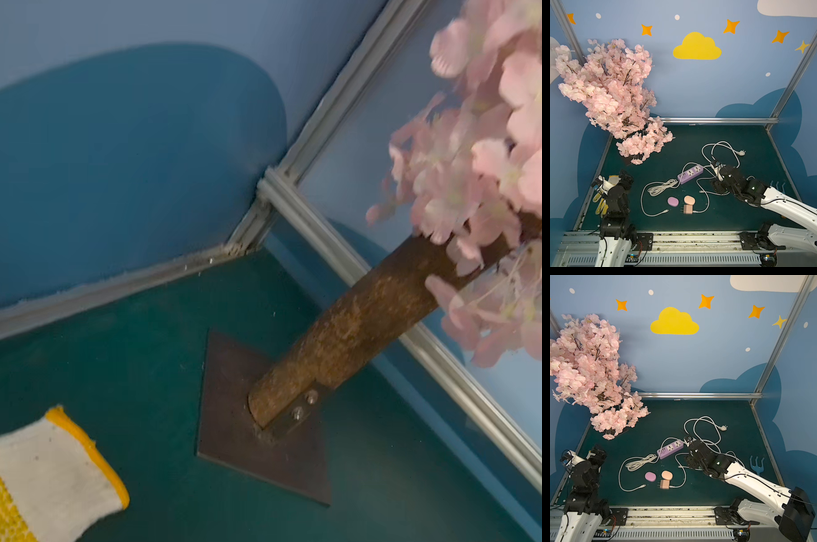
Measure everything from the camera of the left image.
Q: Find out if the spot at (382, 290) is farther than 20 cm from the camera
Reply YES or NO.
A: YES
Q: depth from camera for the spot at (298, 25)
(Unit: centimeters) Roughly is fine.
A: around 39 cm
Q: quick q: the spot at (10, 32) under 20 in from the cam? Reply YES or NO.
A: YES
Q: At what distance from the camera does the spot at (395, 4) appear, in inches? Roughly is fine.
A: around 19 in
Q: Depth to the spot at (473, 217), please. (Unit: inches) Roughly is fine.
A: around 9 in
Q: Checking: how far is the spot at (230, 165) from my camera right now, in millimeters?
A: around 460 mm
